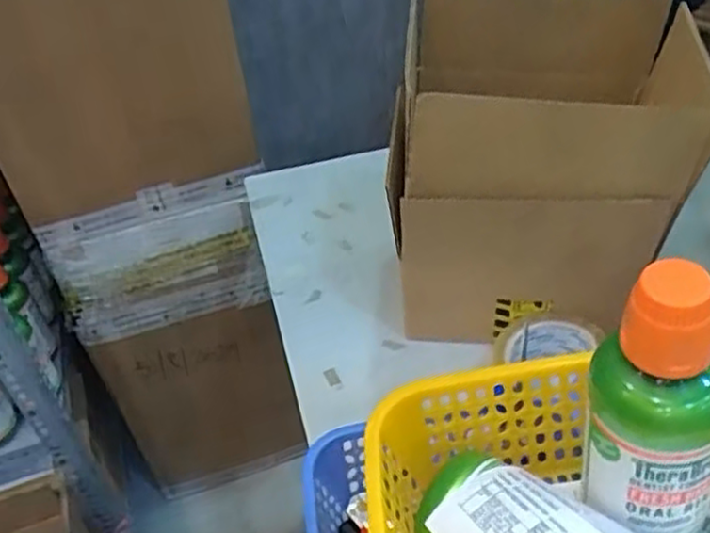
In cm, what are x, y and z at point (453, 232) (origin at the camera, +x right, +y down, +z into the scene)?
(7.5, -2.6, 54.4)

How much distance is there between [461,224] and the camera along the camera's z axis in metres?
0.54

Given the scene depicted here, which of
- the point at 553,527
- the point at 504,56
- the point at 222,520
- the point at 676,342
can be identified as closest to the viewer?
the point at 676,342

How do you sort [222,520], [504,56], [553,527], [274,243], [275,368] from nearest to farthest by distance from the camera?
[553,527] → [504,56] → [274,243] → [275,368] → [222,520]

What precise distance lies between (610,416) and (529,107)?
0.20 m

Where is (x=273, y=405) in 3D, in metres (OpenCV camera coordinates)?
(-0.131, 0.223, 1.171)

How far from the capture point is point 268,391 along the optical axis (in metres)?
1.16

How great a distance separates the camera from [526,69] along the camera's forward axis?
622 mm

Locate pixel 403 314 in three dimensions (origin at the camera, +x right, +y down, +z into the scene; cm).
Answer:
(4.3, 4.2, 63.8)

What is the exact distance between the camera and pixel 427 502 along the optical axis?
0.40 metres

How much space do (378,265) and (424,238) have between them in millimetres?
149

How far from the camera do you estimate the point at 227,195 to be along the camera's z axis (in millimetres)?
941

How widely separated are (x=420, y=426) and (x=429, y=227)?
16.2cm

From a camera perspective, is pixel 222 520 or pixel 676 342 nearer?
pixel 676 342

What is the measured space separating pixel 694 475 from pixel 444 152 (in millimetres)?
245

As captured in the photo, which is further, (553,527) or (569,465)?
(569,465)

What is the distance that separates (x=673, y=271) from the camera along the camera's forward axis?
0.30 meters

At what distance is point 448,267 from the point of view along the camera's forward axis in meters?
0.58

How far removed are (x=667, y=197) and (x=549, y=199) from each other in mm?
83

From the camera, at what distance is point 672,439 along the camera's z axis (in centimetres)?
33.6

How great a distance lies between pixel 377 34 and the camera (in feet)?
3.82

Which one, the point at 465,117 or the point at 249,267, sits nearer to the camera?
the point at 465,117

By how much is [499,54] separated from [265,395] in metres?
0.73
